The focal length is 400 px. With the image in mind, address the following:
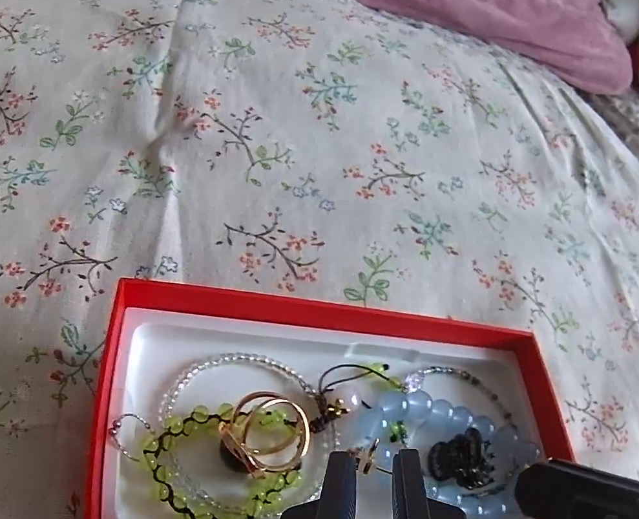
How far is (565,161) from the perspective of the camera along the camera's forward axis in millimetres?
386

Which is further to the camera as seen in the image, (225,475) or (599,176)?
(599,176)

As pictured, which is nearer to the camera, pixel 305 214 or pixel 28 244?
pixel 28 244

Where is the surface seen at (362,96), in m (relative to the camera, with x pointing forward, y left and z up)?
(0.335, -0.029, 0.121)

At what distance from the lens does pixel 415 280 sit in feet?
0.877

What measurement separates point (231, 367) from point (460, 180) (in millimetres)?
239

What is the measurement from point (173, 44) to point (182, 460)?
0.278 metres

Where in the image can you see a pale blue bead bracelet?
[444,410]

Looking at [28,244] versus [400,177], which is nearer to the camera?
[28,244]

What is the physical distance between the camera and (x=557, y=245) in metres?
0.327

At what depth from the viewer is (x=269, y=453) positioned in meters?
0.149

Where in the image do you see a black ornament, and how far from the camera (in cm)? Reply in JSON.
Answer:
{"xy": [460, 457], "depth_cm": 16.2}

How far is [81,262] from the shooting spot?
21.0cm

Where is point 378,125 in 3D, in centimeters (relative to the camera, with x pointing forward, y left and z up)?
(33.3, -4.0, 9.8)

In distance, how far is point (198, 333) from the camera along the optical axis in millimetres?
169

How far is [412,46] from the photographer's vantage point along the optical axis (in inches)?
15.89

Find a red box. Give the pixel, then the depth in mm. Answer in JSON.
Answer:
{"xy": [309, 308], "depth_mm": 176}

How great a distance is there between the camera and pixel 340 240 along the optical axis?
269mm

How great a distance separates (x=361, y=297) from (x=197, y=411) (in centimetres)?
12.2

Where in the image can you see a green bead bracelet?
(199, 481)

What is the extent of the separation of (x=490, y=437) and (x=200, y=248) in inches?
6.50
